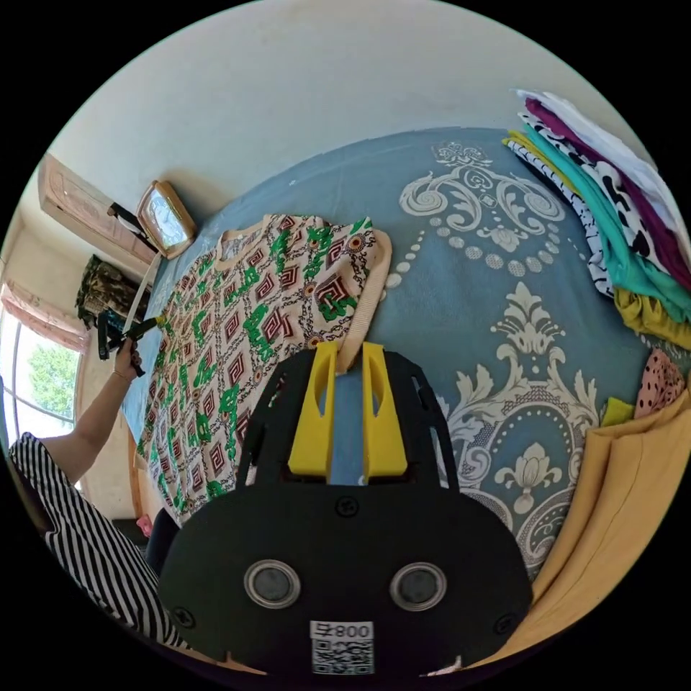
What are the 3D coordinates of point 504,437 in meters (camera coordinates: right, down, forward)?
(0.146, 0.078, 0.139)

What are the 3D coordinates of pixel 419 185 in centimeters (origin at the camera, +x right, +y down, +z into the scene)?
(13.0, -28.6, 26.5)

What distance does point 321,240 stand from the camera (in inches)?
12.02

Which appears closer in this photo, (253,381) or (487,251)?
(487,251)

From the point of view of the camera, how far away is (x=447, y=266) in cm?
21.0

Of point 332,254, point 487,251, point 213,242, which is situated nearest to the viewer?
point 487,251

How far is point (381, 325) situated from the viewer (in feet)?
0.738

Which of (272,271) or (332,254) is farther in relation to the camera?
(272,271)

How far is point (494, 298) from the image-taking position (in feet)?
0.579

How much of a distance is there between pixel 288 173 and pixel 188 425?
77.9cm

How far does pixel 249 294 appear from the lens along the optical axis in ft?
1.174

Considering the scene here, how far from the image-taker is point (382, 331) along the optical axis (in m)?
0.222

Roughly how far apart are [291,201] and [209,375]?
1.459 feet

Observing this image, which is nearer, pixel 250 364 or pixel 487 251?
pixel 487 251

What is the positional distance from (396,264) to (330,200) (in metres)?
0.241

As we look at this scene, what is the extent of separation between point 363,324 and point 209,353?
0.340 metres

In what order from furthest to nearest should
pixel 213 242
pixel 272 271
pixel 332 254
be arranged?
pixel 213 242 → pixel 272 271 → pixel 332 254

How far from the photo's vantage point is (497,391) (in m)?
0.153

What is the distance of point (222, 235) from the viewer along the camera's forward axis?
0.498 meters

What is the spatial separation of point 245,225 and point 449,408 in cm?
65.1

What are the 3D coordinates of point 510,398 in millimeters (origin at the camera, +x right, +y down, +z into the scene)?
(153, 43, 146)

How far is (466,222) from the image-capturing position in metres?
0.214

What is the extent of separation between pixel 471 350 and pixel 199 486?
49.3 cm
